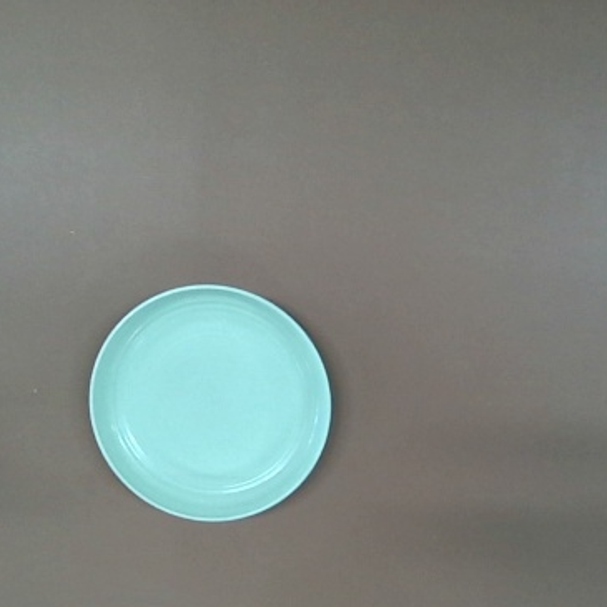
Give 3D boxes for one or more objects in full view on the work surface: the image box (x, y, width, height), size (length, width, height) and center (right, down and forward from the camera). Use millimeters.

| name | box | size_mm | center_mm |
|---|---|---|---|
| turquoise plate | [90, 286, 241, 235] | [194, 194, 20] | [-77, 86, 533] |

